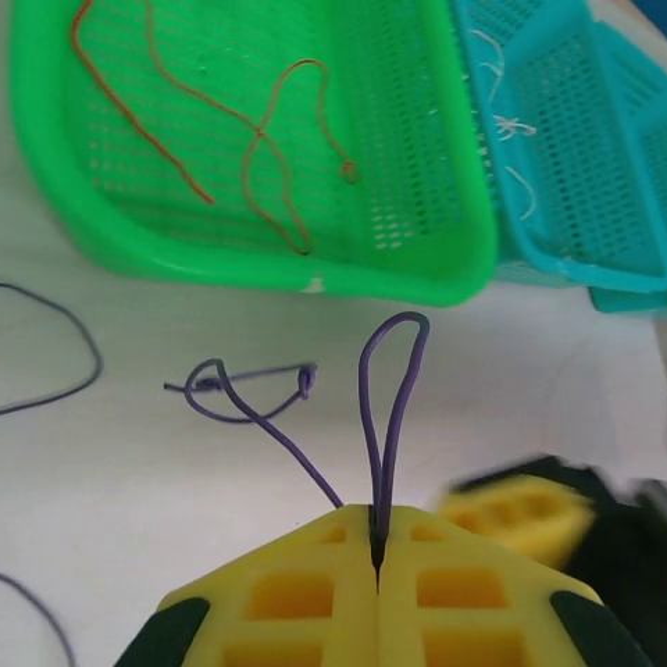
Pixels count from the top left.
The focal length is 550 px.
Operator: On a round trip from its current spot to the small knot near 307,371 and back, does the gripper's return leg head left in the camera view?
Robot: no
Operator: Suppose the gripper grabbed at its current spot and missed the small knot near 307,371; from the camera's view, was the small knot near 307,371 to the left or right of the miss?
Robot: left
